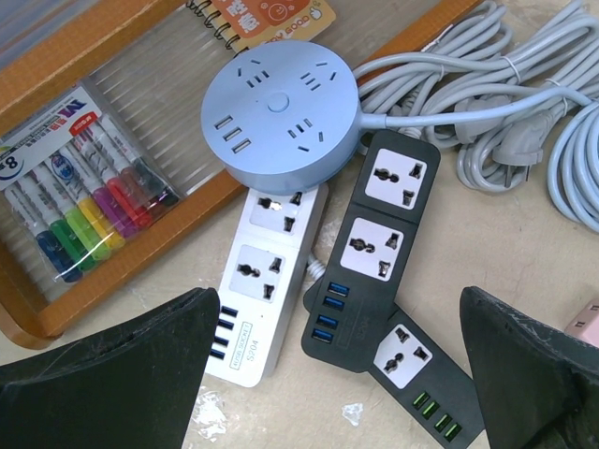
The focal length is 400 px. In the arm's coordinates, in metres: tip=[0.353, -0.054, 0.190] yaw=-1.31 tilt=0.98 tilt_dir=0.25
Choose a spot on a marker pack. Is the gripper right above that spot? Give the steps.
Marker pack: at (86, 192)
Where the gripper would land: (342, 293)
Error right in the image ≈ -0.191 m
Error up in the image ≈ 0.073 m
Image right, in the arm's axes = (cos(yaw), sin(yaw)) = (cos(-1.31), sin(-1.31)) = (0.258, -0.966)
Image up, in the arm's axes = (-sin(yaw), cos(yaw)) = (0.966, 0.258)
Move = error right × image right + error up × image up = -0.191 × (0.258, -0.966) + 0.073 × (0.966, 0.258) = (0.021, 0.203) m
Goal = tip + move = (0.353, -0.054) + (0.021, 0.203) = (0.374, 0.149) m
Distance to move = √(0.021² + 0.203²) = 0.204 m
Lined up (within 0.02 m)? 0.204 ≥ 0.02, so no
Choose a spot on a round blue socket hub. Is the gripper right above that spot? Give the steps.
Round blue socket hub: at (279, 107)
Where the gripper would land: (342, 293)
Error right in the image ≈ -0.043 m
Error up in the image ≈ 0.121 m
Image right, in the arm's axes = (cos(yaw), sin(yaw)) = (cos(-1.31), sin(-1.31)) = (0.258, -0.966)
Image up, in the arm's axes = (-sin(yaw), cos(yaw)) = (0.966, 0.258)
Move = error right × image right + error up × image up = -0.043 × (0.258, -0.966) + 0.121 × (0.966, 0.258) = (0.106, 0.073) m
Goal = tip + move = (0.353, -0.054) + (0.106, 0.073) = (0.459, 0.019) m
Distance to move = √(0.106² + 0.073²) = 0.129 m
Lined up (within 0.02 m)? 0.129 ≥ 0.02, so no
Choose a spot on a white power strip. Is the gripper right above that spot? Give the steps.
White power strip: at (279, 220)
Where the gripper would land: (342, 293)
Error right in the image ≈ -0.046 m
Error up in the image ≈ 0.050 m
Image right, in the arm's axes = (cos(yaw), sin(yaw)) = (cos(-1.31), sin(-1.31)) = (0.258, -0.966)
Image up, in the arm's axes = (-sin(yaw), cos(yaw)) = (0.966, 0.258)
Move = error right × image right + error up × image up = -0.046 × (0.258, -0.966) + 0.050 × (0.966, 0.258) = (0.036, 0.057) m
Goal = tip + move = (0.353, -0.054) + (0.036, 0.057) = (0.389, 0.003) m
Distance to move = √(0.036² + 0.057²) = 0.067 m
Lined up (within 0.02 m)? 0.067 ≥ 0.02, so no
